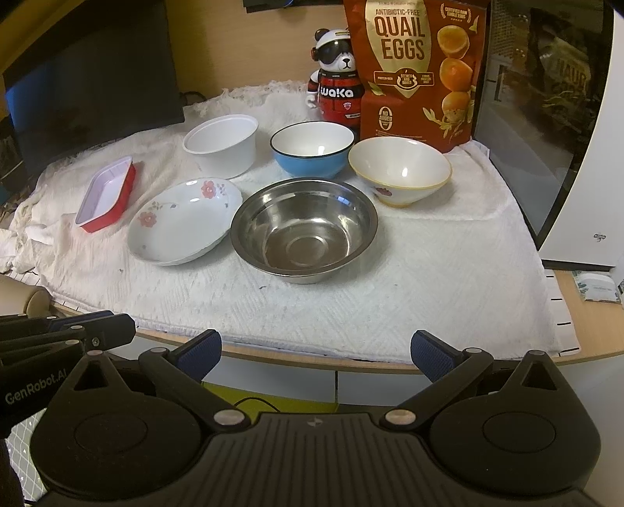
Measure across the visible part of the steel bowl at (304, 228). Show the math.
True span ≈ 17.0 cm
Opposite edges: (233, 219), (373, 240)
Span in the image = √((373 - 233)² + (240 - 219)²) = 142 px
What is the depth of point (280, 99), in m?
0.585
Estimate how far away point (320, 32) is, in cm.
41.2
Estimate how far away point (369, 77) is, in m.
0.442
